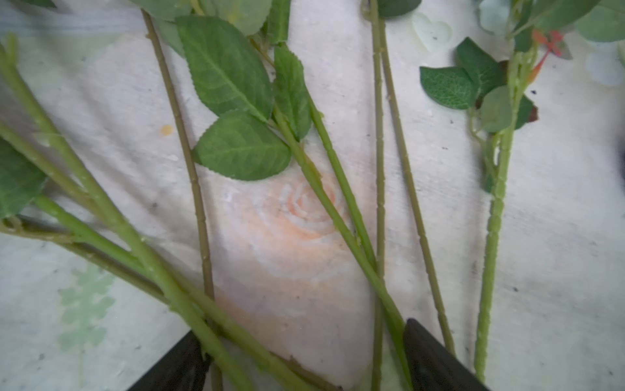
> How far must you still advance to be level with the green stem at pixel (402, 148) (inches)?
2.9
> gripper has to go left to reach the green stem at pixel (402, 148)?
No.
